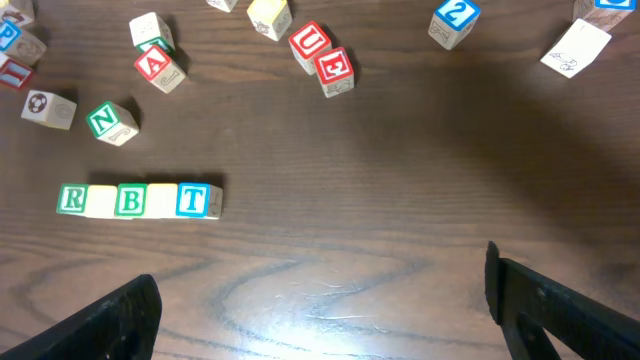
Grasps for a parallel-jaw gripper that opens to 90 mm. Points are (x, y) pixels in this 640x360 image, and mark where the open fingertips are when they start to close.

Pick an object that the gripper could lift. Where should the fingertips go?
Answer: [[144, 230], [149, 176]]

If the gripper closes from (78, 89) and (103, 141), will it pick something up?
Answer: No

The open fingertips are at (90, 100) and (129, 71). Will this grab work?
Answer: No

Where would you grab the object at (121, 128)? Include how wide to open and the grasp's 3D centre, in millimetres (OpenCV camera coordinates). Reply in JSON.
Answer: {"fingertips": [[100, 141], [139, 111]], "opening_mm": 52, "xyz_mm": [-205, -54, 336]}

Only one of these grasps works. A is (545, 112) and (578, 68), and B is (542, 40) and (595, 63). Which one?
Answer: B

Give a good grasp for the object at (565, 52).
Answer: [[540, 39], [594, 70]]

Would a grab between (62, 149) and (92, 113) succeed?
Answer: No

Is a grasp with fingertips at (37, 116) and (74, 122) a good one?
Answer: Yes

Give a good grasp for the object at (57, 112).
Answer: [[42, 131], [72, 96]]

